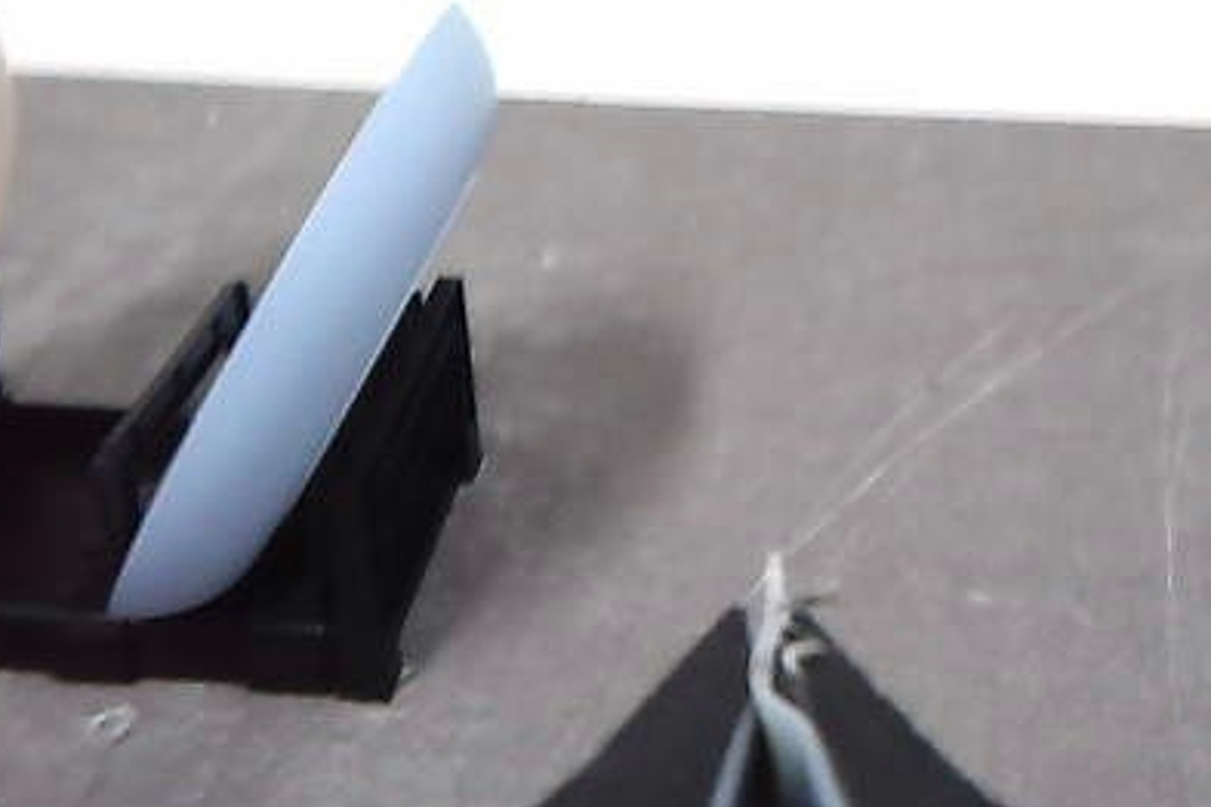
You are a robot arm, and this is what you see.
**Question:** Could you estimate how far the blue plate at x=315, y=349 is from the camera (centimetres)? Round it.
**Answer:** 32 cm.

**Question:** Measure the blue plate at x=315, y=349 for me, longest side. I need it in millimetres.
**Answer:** 174 mm.

